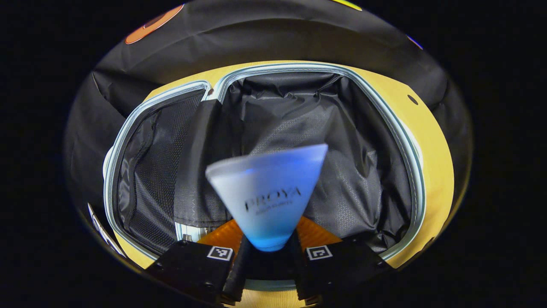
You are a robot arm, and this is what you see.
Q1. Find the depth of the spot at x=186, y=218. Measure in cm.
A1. Maybe 9.2 centimeters.

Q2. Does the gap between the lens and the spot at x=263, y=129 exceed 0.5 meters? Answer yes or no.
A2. no

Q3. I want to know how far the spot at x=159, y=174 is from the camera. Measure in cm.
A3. Maybe 14.3 centimeters.

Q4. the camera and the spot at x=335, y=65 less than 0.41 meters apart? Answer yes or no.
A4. yes

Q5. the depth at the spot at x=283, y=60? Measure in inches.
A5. 12.1 inches, roughly.

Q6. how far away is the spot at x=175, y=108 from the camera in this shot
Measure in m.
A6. About 0.189 meters from the camera.

